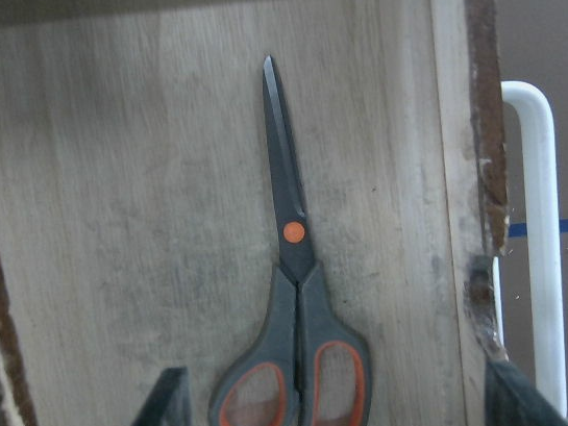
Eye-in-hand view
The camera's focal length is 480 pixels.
The scissors at (x=293, y=295) sits 7.0cm from the gripper's fingertips.
